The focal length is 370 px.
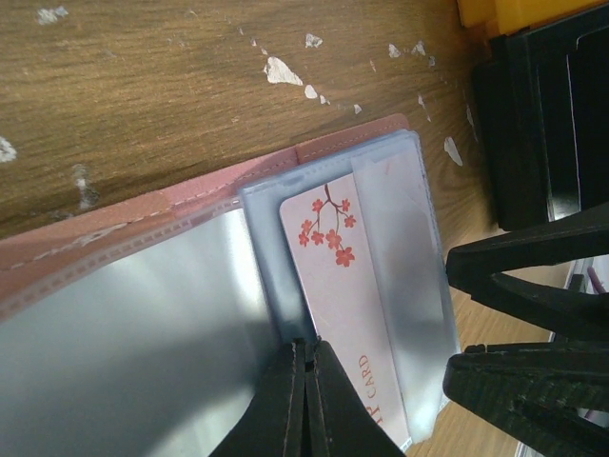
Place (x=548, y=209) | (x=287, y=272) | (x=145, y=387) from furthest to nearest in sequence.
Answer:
(x=548, y=209) > (x=287, y=272) > (x=145, y=387)

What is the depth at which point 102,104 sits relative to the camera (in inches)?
2.68

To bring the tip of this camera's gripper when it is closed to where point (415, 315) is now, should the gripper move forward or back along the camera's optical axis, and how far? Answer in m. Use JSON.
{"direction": "forward", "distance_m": 0.023}

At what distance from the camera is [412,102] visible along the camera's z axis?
15.5 centimetres

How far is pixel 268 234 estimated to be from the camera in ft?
0.283

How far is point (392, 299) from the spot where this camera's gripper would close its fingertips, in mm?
34

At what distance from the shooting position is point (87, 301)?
6.2 cm

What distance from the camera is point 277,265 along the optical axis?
3.45 inches

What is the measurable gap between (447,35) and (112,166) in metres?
0.180

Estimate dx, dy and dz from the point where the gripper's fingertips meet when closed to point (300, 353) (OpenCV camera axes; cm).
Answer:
(-0.1, -0.6, -1.0)

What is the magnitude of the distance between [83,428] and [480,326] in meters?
0.198

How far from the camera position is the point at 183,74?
0.262ft

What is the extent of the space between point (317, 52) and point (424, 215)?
0.061 metres

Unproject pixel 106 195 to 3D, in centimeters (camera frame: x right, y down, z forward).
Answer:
(-3.6, -0.7, 6.8)

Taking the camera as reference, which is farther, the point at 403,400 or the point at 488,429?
the point at 488,429

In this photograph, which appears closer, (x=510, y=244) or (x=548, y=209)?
(x=510, y=244)

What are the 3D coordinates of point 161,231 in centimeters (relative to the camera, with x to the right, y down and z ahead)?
(-2.7, 0.0, 7.1)

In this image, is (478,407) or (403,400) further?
(403,400)

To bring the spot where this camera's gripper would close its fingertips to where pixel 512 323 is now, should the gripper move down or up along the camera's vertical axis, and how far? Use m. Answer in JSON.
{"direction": "down", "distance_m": 0.027}

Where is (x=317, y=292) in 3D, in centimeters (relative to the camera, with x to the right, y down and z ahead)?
(0.4, 1.5, 9.3)

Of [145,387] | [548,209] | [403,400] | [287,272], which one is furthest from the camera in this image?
[548,209]

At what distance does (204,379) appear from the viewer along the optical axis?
3.01 inches

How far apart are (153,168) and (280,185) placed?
28 millimetres

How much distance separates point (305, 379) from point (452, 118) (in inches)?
6.29

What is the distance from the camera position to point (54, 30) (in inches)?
2.47

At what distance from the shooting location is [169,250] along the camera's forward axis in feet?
0.236

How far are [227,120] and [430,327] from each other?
0.090 meters
